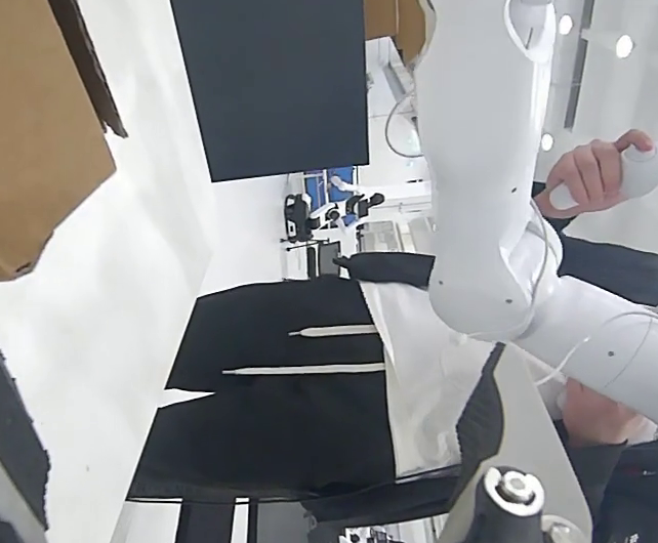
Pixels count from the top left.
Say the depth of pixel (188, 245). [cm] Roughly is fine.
About 48 cm

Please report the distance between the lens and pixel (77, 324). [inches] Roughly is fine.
About 10 in

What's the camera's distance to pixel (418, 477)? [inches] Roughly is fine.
About 27 in

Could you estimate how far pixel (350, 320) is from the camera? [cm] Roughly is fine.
About 77 cm

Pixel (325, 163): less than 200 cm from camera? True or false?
True

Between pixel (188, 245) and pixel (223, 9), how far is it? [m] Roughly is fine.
About 0.71 m

